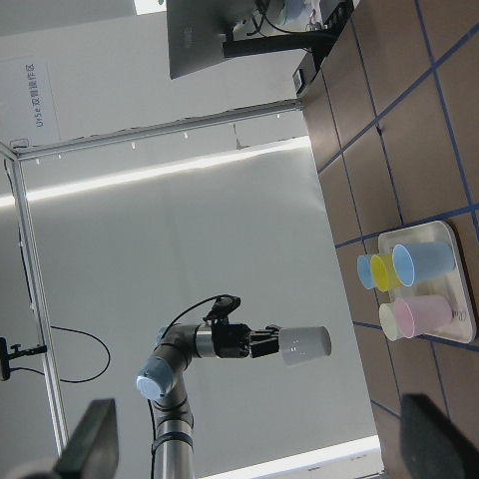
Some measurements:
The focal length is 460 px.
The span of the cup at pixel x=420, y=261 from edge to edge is 6.7 cm.
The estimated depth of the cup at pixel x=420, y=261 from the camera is 80.6 cm.
